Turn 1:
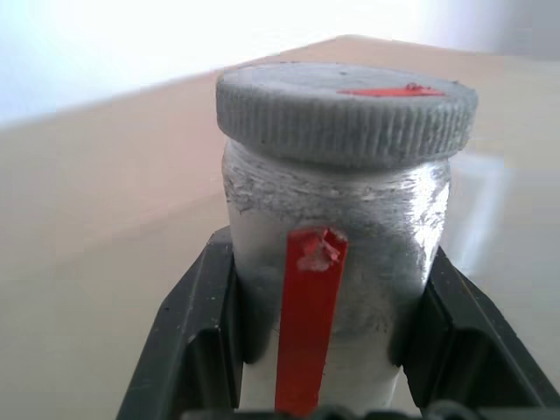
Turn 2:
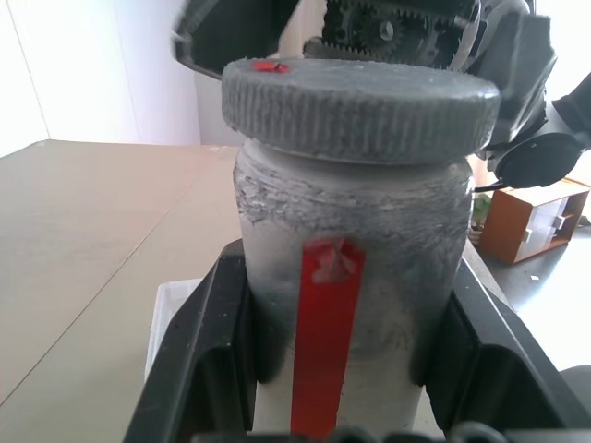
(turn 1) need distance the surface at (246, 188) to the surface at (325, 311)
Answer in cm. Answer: About 2.6cm
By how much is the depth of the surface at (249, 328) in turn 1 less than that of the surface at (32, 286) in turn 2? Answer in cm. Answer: 28.0cm
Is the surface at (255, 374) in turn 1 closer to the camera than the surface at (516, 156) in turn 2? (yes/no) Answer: Yes
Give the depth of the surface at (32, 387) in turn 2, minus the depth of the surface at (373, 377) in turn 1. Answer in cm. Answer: 18.2cm
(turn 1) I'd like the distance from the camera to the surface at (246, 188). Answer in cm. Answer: About 6.1cm
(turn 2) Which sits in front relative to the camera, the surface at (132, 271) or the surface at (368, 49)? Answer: The surface at (368, 49)
